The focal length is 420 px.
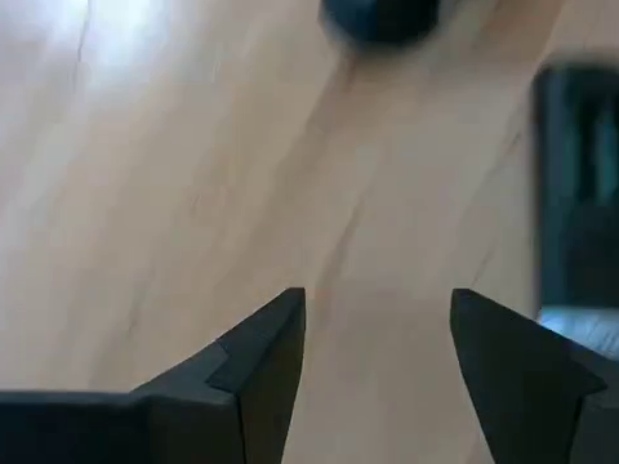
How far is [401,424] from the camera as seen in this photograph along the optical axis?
172 mm

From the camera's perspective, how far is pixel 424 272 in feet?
0.598

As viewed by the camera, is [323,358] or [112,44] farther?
[112,44]

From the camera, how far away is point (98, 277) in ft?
0.723

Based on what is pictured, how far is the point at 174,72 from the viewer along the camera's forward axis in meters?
0.236

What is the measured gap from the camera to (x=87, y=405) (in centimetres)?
3.6

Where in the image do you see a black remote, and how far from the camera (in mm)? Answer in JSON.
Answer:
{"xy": [593, 193], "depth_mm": 155}

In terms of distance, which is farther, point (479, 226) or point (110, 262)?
point (110, 262)

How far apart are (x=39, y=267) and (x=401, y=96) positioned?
20.8 centimetres

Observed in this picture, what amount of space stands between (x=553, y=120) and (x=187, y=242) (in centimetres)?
17.5

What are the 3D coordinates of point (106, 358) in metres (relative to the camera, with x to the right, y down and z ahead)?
(-0.099, 0.062, 0.210)

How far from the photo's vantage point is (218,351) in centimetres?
7.1

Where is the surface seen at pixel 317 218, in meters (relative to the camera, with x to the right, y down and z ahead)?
(0.004, -0.006, 0.199)

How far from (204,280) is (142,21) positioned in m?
0.159

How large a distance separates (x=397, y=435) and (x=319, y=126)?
0.146 m

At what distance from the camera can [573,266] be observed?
15.1 centimetres

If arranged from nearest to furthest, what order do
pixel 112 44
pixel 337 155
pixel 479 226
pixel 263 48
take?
pixel 479 226 → pixel 337 155 → pixel 263 48 → pixel 112 44

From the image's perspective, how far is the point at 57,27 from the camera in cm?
26.4
